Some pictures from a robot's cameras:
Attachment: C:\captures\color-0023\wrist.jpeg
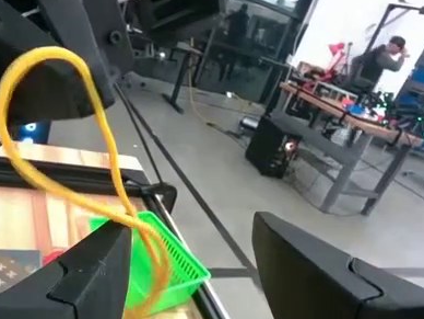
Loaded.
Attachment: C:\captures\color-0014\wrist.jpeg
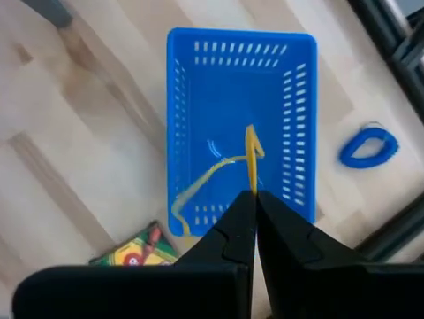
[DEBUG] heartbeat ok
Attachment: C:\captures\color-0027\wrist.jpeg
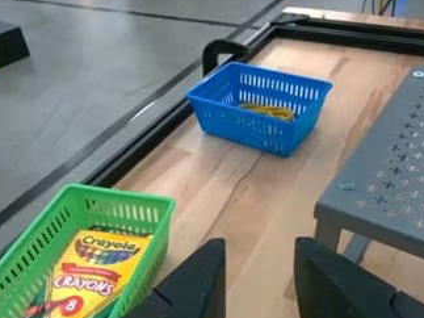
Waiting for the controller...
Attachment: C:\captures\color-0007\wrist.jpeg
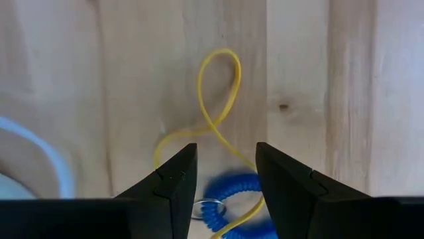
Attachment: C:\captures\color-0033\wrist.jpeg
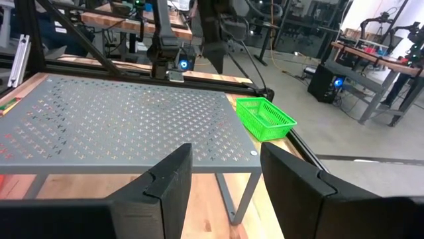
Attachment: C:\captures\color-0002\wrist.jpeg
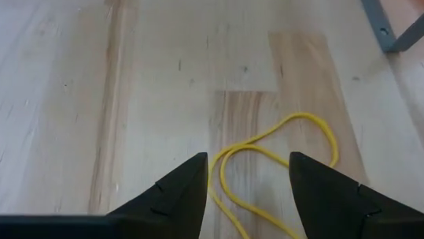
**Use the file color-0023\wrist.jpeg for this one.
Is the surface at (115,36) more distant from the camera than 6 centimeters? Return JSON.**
{"estimate": true}

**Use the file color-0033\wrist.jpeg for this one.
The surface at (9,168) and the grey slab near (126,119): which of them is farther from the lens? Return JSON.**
{"estimate": "grey slab near (126,119)"}

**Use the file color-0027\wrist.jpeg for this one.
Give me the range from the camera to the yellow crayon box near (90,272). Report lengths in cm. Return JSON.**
{"estimate_cm": 35}

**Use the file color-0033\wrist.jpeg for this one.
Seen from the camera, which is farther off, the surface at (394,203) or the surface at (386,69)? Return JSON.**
{"estimate": "surface at (386,69)"}

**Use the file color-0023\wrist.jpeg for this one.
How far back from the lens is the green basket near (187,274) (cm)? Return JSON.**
{"estimate_cm": 49}

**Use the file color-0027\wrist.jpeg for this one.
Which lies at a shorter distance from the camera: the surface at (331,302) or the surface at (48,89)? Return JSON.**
{"estimate": "surface at (331,302)"}

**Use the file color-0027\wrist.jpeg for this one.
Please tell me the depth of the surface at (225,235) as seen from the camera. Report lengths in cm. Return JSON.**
{"estimate_cm": 41}

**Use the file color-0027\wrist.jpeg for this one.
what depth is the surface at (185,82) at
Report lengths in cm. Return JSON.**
{"estimate_cm": 259}

